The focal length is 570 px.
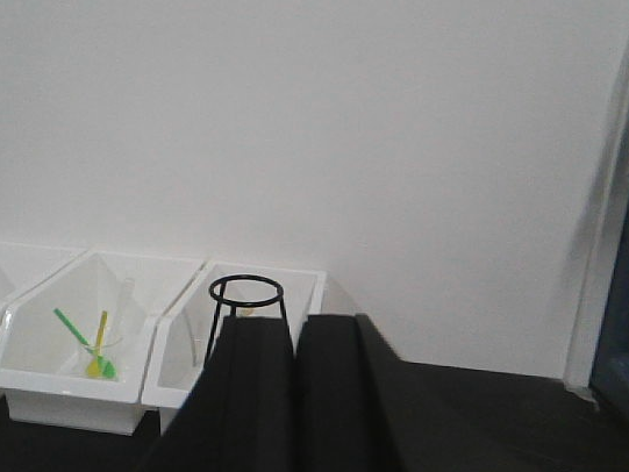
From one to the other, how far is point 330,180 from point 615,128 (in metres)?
0.328

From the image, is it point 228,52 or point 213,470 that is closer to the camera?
point 213,470

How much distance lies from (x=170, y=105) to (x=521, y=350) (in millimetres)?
540

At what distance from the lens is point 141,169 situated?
28.46 inches

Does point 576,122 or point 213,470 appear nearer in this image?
point 213,470

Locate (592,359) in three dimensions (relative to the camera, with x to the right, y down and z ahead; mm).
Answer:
(339, 151, 728)

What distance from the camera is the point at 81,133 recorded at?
2.345 feet

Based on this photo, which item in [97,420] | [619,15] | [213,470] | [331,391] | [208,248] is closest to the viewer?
[213,470]

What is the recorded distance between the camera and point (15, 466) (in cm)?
52.7

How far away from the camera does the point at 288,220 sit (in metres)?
0.727

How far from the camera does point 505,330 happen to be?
2.446 ft

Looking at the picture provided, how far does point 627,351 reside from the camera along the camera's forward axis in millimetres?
704

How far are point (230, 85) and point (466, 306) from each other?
1.327 ft

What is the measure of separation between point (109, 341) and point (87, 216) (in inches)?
6.52

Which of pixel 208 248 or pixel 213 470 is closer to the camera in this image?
pixel 213 470

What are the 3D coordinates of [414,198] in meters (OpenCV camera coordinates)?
(0.122, -0.047, 0.705)

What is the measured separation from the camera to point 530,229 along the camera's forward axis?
27.75 inches

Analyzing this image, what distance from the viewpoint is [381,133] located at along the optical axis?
68.5cm

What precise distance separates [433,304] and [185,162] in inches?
14.32

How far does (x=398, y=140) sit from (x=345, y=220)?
0.119 m

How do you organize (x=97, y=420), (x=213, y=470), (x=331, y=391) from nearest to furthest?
(x=213, y=470) → (x=331, y=391) → (x=97, y=420)

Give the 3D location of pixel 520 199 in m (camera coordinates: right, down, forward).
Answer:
(0.245, -0.044, 0.695)

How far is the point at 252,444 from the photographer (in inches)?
3.02
